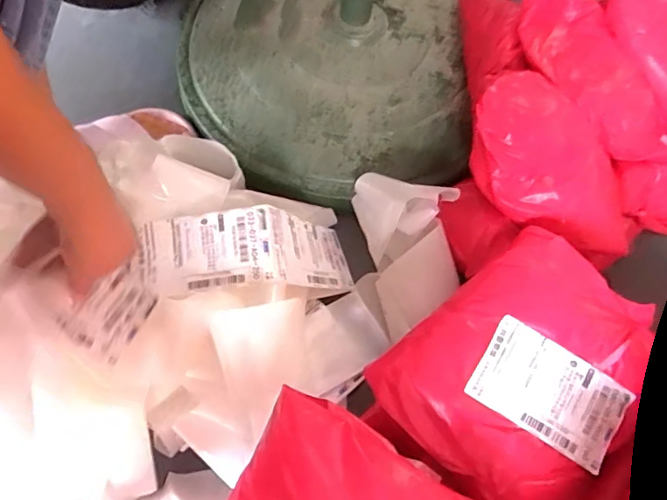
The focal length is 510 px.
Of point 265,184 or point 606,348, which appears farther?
point 265,184

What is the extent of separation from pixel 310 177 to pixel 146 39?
0.35 m

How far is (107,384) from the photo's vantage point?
445mm

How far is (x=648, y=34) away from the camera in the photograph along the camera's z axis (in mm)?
521

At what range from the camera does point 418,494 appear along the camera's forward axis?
358mm

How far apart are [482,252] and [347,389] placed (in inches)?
7.82

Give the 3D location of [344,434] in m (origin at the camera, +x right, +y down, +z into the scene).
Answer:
(0.008, 0.135, 0.373)

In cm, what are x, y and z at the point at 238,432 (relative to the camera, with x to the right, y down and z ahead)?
(-8.3, 15.9, 44.4)

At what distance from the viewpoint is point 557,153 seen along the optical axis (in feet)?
1.65

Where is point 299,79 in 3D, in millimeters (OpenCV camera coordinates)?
(-40, -201, 600)

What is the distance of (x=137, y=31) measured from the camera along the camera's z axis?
2.358 feet

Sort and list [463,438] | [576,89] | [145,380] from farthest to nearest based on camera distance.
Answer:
1. [576,89]
2. [145,380]
3. [463,438]

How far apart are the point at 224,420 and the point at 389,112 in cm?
37.8

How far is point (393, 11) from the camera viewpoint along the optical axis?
0.64m

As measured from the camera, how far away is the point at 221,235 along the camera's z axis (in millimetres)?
479

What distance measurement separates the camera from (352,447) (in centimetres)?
36.7

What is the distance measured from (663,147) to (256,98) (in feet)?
1.51

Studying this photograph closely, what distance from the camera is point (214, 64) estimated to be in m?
0.62

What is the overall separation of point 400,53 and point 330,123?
12.9 cm

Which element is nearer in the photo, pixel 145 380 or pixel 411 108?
pixel 145 380

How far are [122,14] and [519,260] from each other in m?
0.62

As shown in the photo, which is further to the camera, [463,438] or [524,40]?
[524,40]

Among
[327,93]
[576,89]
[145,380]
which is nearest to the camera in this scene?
[145,380]
